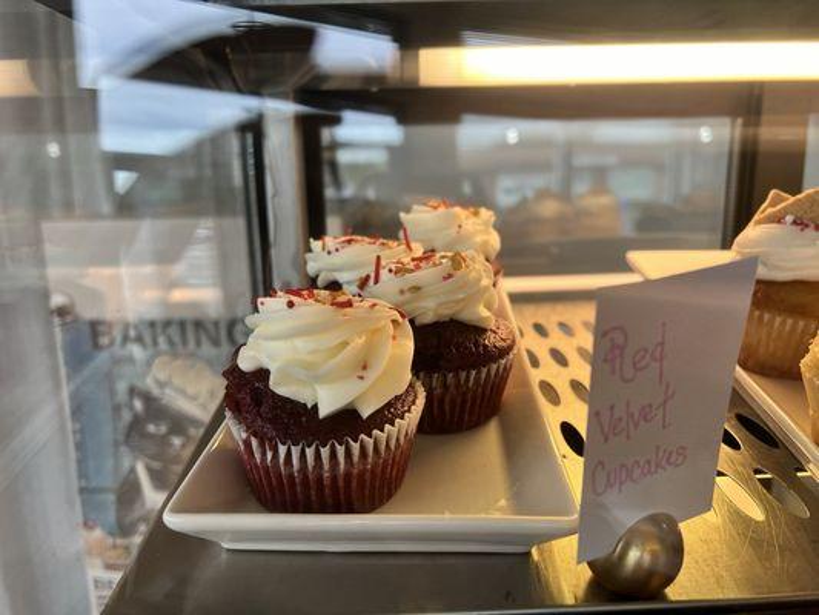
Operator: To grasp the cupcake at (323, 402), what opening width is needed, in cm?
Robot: Something like 7.2 cm.
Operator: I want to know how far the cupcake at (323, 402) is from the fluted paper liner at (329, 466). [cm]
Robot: Around 2.5 cm, point to point.
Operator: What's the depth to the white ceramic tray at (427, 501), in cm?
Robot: 44.2 cm.
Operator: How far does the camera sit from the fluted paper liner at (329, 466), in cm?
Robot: Looks like 42.9 cm.
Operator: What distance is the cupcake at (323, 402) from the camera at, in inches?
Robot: Roughly 16.6 in.
